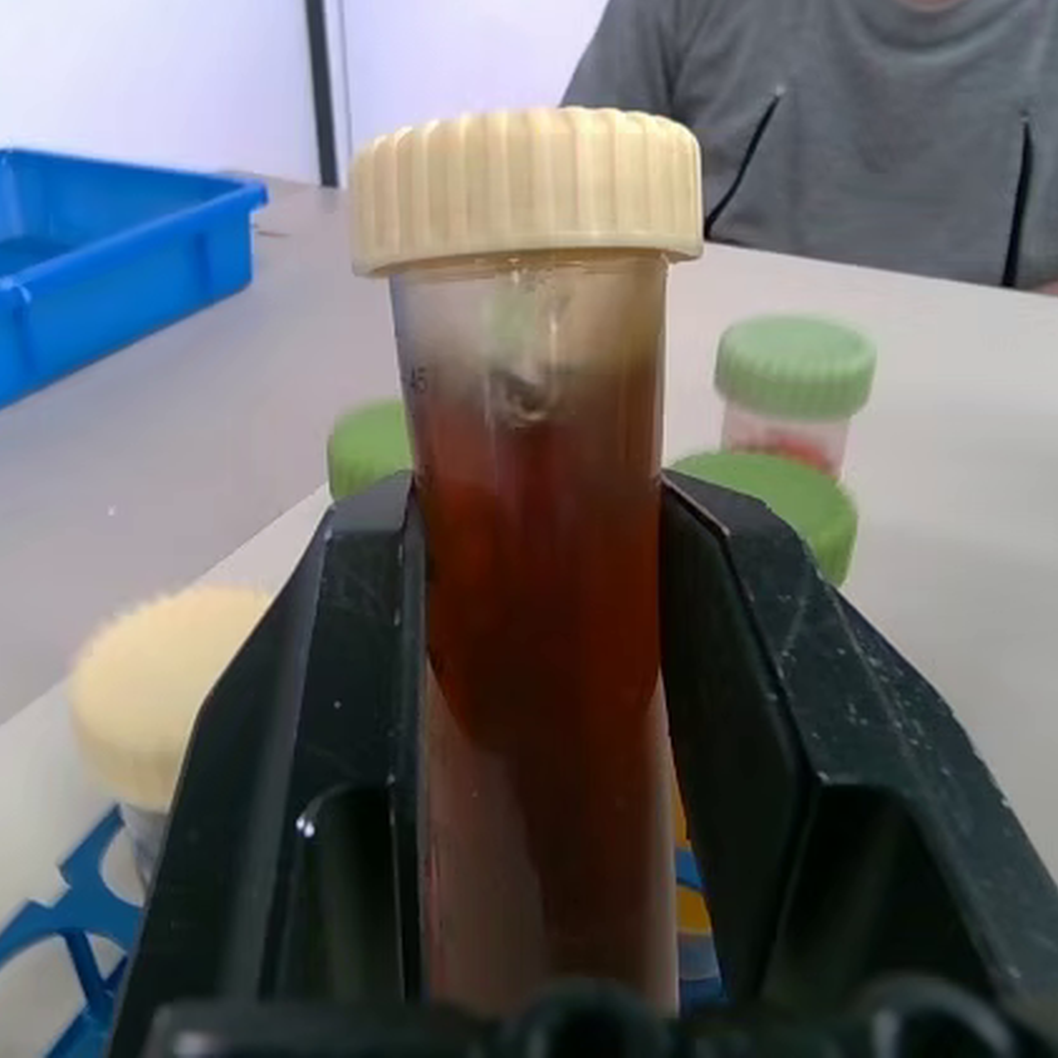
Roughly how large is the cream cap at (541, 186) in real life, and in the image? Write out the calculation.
Actual size ≈ 3.0 cm
Edge pixels: (353, 197), (699, 178)
Apparent size = √((699 − 353)² + (197 − 178)²) = 347 px
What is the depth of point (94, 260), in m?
0.45
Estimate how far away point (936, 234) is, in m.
0.77
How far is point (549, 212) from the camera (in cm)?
7.7
